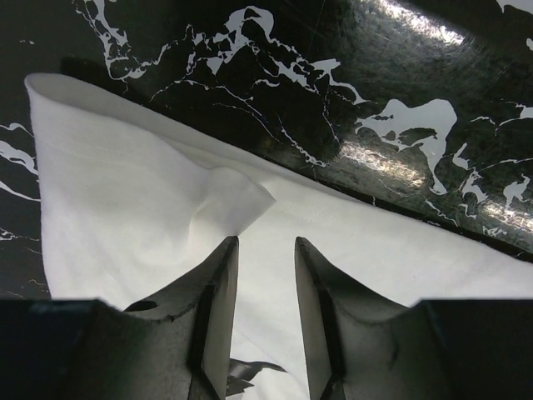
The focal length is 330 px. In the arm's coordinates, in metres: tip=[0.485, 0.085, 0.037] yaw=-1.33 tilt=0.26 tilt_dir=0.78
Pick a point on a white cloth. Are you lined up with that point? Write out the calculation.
White cloth: at (137, 204)
Going straight down, the gripper lands at: (272, 211)
Offset right in the image ~ -0.064 m
Offset up in the image ~ 0.011 m
Image right, in the arm's axes = (cos(yaw), sin(yaw)) = (cos(-1.33), sin(-1.33)) = (0.238, -0.971)
Image up, in the arm's axes = (-sin(yaw), cos(yaw)) = (0.971, 0.238)
Move = offset right * image right + offset up * image up = -0.064 * (0.238, -0.971) + 0.011 * (0.971, 0.238) = (-0.005, 0.065) m
Goal = tip + move = (0.485, 0.085) + (-0.005, 0.065) = (0.480, 0.150) m
Length of the move = sqrt((-0.005)**2 + 0.065**2) = 0.065 m
Lined up (within 0.02 m)? 0.065 >= 0.02, so no
